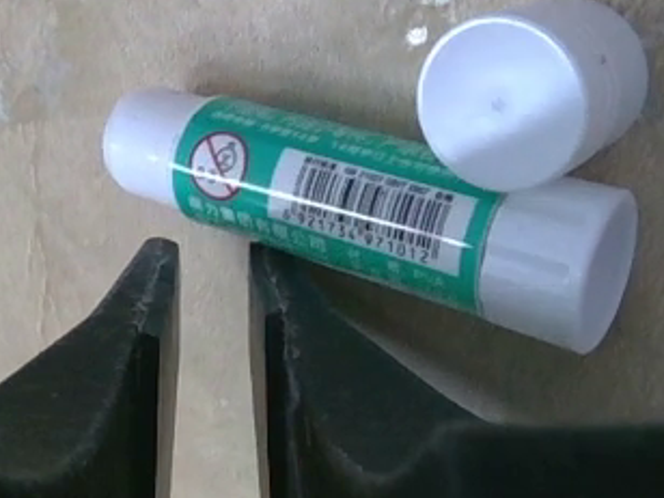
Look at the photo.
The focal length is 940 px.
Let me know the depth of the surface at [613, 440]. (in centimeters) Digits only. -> 3.6
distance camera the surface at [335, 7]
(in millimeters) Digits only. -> 133
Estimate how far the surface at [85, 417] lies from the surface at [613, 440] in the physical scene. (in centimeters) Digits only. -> 5.4
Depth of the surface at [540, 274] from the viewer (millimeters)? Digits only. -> 107
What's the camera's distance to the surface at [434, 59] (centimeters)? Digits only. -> 10.5
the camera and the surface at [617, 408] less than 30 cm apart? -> Yes
